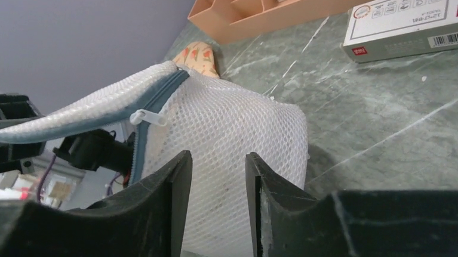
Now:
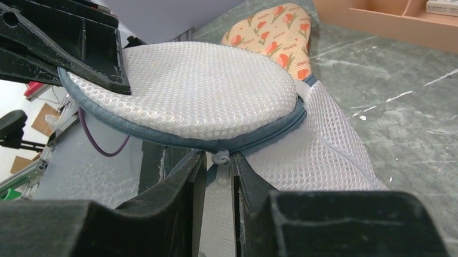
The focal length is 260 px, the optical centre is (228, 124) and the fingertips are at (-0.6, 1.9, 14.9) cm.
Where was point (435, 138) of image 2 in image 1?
[322, 84]
